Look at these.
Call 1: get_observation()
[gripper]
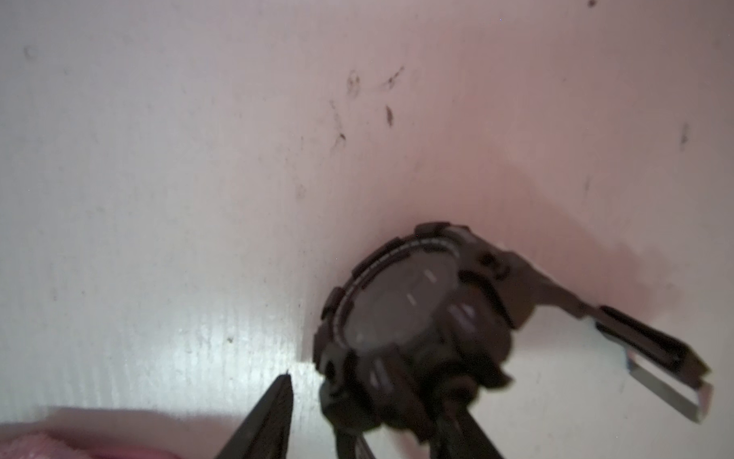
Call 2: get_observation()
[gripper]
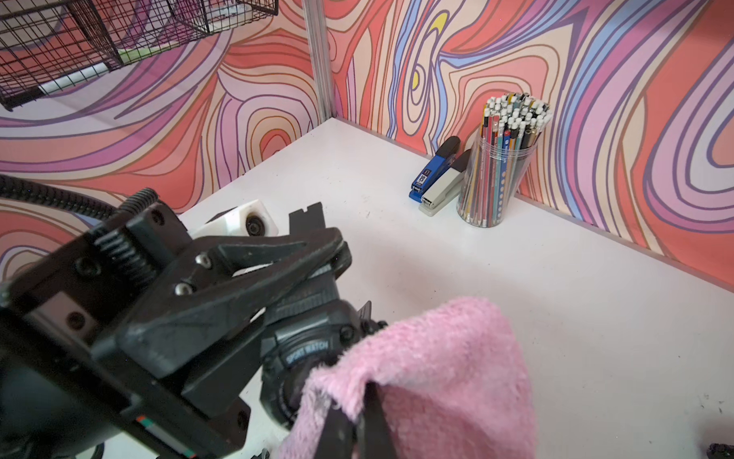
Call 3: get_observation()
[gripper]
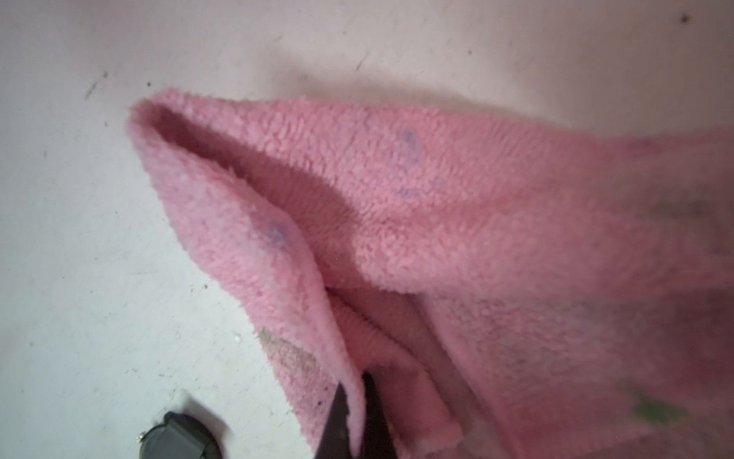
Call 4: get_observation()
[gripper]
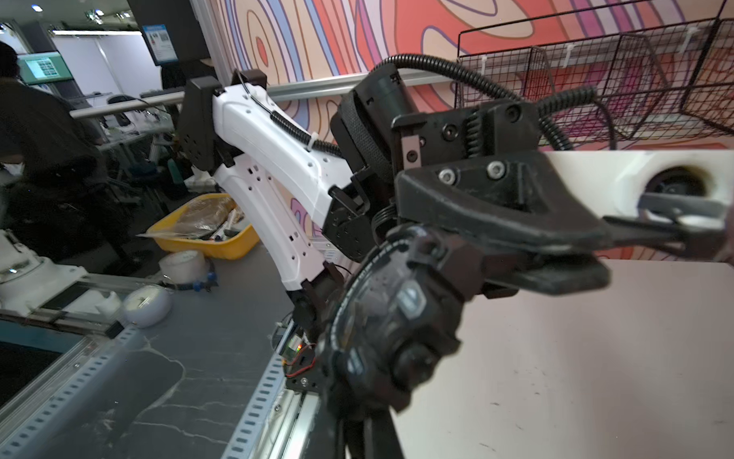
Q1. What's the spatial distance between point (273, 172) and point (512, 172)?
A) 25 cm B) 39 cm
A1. A)

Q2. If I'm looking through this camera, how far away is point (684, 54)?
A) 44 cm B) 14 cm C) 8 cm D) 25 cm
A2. A)

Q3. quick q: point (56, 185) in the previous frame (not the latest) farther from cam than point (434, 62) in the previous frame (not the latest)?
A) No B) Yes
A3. B)

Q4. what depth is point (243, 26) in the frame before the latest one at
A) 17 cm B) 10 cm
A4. B)

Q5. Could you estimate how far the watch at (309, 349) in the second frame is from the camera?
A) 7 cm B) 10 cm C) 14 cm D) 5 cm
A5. B)

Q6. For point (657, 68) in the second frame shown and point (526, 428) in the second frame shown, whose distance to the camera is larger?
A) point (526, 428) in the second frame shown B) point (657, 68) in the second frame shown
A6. B)

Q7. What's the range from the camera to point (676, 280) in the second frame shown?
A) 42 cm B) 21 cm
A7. A)

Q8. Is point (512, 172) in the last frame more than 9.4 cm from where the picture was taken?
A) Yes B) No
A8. A)

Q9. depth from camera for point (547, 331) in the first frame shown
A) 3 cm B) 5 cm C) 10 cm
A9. C)

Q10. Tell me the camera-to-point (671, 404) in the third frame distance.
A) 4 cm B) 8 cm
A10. B)

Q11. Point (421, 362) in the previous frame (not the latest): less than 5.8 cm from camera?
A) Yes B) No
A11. B)

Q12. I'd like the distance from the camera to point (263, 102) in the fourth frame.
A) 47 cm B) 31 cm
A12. B)

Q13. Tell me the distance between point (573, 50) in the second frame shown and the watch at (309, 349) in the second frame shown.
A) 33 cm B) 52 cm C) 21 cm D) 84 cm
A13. B)

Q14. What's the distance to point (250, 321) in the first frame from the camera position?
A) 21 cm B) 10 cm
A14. B)

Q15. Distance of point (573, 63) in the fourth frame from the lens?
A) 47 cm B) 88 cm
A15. A)

